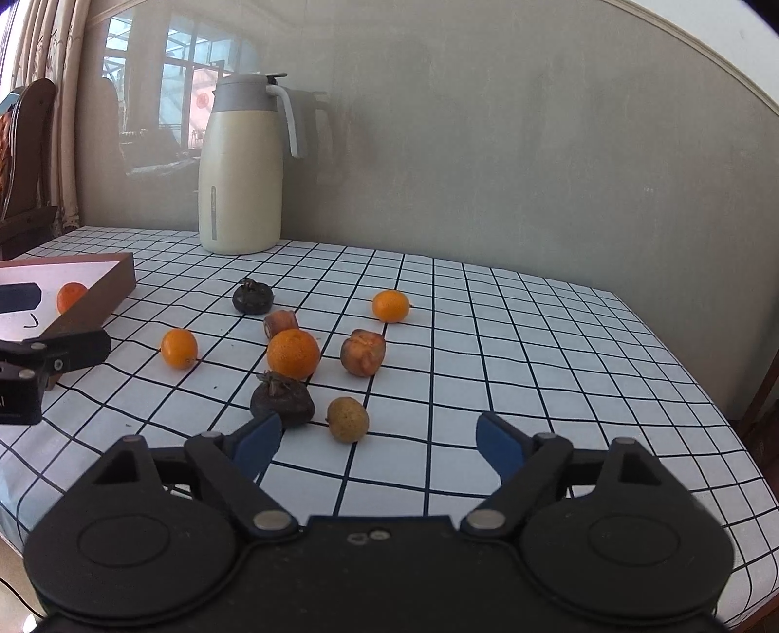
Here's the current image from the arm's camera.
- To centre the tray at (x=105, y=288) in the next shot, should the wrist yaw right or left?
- left
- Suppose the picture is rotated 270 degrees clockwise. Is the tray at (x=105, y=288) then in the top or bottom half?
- bottom
